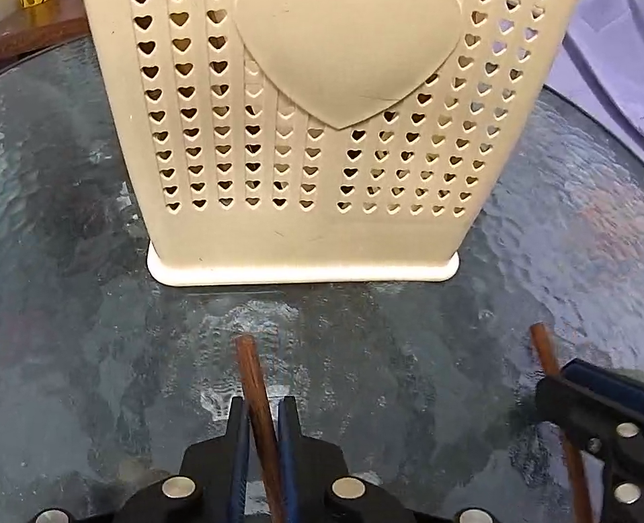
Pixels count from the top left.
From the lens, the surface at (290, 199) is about 5 inches away.
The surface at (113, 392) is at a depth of 5 inches.
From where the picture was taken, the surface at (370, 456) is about 5 inches away.
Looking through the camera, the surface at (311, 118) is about 4 inches away.
